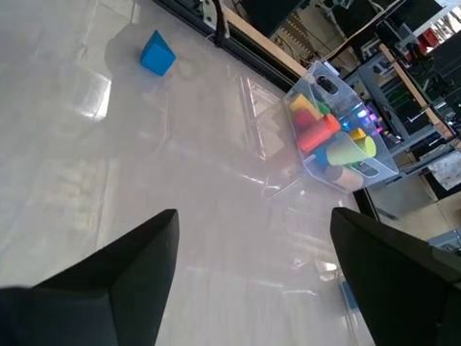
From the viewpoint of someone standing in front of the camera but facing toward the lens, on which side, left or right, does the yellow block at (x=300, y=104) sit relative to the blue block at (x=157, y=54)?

Left

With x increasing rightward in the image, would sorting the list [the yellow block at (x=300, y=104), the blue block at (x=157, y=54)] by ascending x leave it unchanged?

No

